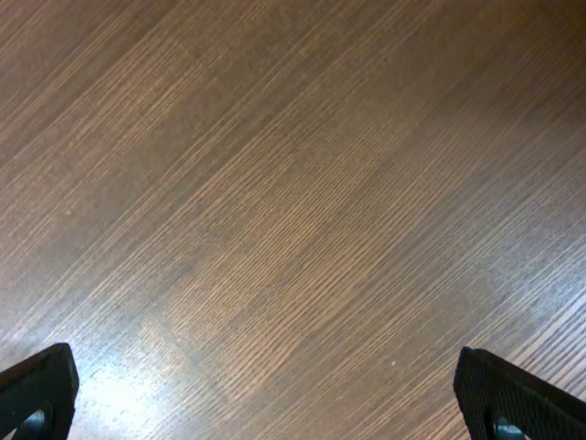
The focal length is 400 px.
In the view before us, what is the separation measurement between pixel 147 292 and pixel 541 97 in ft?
1.097

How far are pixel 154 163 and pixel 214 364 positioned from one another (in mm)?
165

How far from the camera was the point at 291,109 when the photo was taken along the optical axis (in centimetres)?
30.4

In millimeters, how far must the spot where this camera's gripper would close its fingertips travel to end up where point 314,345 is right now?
220

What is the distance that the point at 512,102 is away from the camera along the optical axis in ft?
0.984

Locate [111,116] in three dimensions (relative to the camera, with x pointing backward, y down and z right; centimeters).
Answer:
(-30.7, -8.2, -14.4)

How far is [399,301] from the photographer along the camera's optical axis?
303 millimetres

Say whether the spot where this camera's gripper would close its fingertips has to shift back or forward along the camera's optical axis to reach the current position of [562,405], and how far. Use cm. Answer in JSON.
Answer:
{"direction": "back", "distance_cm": 2.8}

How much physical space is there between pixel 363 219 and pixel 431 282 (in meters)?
0.070

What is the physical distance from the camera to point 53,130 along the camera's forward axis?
308mm

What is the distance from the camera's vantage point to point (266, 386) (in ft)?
1.006

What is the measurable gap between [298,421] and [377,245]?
0.149 metres

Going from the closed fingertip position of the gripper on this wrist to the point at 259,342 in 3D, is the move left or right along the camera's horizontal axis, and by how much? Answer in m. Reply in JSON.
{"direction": "left", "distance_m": 0.022}

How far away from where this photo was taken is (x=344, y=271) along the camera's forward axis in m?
0.304

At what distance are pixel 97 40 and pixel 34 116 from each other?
3.11 inches

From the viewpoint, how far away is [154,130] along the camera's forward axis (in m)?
0.306

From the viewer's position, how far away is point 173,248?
307mm

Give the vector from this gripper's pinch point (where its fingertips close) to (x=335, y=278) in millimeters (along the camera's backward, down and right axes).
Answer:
(-209, 10, 36)

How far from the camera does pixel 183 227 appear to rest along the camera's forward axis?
1.006ft

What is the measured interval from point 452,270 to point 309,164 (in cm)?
13.4

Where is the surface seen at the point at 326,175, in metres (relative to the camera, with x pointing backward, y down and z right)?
(-0.304, -0.034, 0.025)

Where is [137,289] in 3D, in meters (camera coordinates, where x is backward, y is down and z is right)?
(-0.308, 0.055, -0.123)
